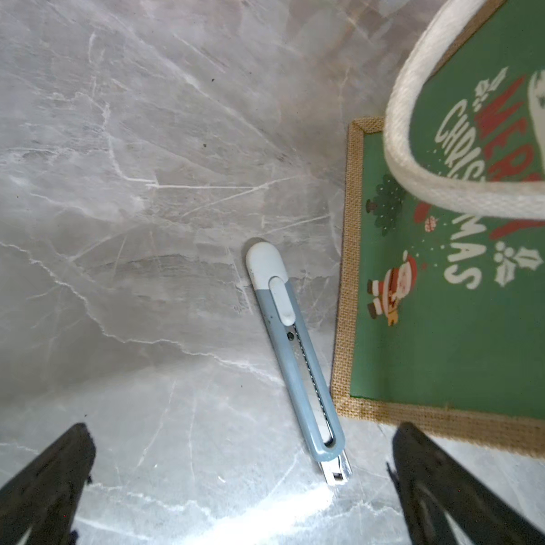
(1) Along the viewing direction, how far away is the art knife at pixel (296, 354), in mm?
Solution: 219 mm.
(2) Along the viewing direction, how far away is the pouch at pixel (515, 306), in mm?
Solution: 135 mm.
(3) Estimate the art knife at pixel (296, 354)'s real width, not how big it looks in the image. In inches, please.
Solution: 1.1 in.
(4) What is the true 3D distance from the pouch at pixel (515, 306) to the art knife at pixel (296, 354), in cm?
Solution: 12.5 cm.
